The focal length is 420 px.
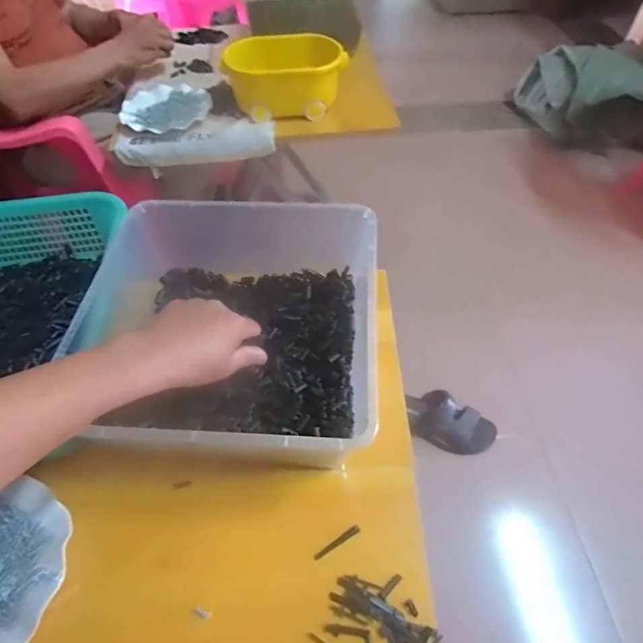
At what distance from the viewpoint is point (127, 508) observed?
0.445 meters

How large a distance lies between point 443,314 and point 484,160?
0.609 meters

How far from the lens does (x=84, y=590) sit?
40.9 centimetres

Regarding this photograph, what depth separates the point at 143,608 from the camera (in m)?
0.395

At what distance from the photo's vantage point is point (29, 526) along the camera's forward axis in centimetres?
42.0

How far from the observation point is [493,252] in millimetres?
1440

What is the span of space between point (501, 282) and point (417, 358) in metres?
0.384

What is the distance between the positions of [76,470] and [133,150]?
0.649 m

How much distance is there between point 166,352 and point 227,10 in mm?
1936

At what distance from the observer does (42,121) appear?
2.957 ft

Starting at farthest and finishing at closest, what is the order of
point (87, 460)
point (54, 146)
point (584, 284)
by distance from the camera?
point (584, 284), point (54, 146), point (87, 460)

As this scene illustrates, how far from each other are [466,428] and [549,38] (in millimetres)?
2213

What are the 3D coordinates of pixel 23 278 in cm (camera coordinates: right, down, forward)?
(-43.9, -6.3, 61.5)

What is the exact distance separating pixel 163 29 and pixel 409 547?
3.654ft

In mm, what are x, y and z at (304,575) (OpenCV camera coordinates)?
(-17, 244, 401)

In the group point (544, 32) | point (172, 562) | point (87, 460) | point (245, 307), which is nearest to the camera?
point (172, 562)

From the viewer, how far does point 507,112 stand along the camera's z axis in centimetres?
180.5

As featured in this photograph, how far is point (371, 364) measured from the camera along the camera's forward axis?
37.7cm

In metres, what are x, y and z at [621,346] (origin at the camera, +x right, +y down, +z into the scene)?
(0.889, 0.075, 1.237)

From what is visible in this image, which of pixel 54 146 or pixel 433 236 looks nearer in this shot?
pixel 54 146

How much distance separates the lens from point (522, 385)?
1371mm

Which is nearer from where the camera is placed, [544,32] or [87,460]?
[87,460]

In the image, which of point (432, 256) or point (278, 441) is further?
point (432, 256)
